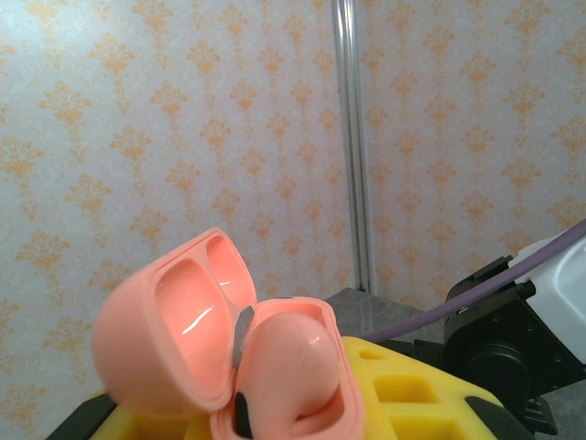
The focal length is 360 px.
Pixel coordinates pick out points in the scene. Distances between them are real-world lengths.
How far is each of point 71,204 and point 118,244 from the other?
84mm

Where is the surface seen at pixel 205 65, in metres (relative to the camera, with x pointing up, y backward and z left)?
(0.257, -0.593, 0.137)

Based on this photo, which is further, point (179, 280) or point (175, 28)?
point (175, 28)

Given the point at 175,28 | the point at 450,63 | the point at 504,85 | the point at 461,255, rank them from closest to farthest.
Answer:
1. the point at 175,28
2. the point at 504,85
3. the point at 450,63
4. the point at 461,255

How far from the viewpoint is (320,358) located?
6.0 cm

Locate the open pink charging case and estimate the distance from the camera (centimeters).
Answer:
[229, 358], 6.7 centimeters

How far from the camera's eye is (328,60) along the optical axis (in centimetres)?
77.7

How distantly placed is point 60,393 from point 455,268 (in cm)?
72.1

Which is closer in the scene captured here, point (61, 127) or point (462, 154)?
point (61, 127)

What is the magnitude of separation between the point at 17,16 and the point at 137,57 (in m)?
0.14

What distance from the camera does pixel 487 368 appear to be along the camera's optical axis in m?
0.20

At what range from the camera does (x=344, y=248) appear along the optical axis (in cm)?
88.4

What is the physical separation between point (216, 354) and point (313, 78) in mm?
764

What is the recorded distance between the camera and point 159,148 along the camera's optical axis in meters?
0.56

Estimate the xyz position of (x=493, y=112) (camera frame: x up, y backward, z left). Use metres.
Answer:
(0.187, -0.616, -0.354)

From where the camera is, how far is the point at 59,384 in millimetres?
498

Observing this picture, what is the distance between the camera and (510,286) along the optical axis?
8.55 inches

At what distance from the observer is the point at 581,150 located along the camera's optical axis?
1.777ft
